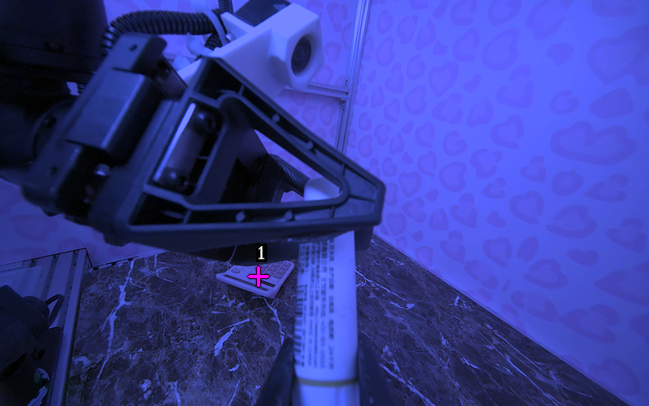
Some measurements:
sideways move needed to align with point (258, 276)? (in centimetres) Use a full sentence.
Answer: For the fingers to line up with point (258, 276), the hand should shift 13.3 centimetres to the left.
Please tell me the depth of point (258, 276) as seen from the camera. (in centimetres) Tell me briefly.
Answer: The image puts point (258, 276) at a depth of 48.3 centimetres.
